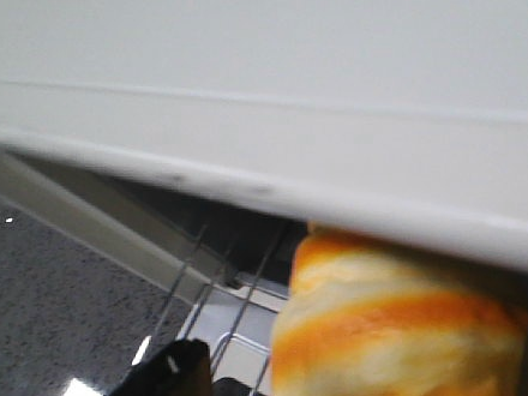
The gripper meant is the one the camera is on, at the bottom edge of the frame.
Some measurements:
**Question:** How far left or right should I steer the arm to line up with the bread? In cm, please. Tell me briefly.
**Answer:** Something like 0.8 cm right.

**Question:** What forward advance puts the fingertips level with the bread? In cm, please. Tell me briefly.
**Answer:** Roughly 2.4 cm.

